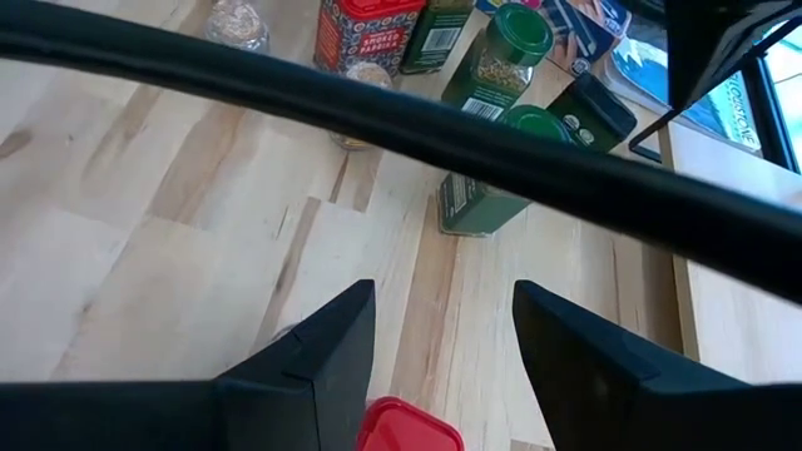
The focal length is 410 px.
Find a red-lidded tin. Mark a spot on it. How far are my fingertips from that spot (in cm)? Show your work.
Where the fingertips would meet: pixel (448, 296), depth ≈ 10.9 cm
Red-lidded tin: pixel (366, 26), depth ≈ 27.7 cm
Forward = object depth - fingertip depth = 27.7 - 10.9 = 16.8 cm
Right of the fingertips ≈ -4.0 cm
Down from the fingertips ≈ -15.7 cm
Distance = √(forward² + right² + down²) = √(16.8² + (-4.0)² + (-15.7)²) = 23.3 cm
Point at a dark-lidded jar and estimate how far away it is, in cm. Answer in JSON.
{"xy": [510, 45], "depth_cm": 25.8}
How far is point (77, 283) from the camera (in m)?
0.225
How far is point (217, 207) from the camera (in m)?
0.266
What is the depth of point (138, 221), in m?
0.248
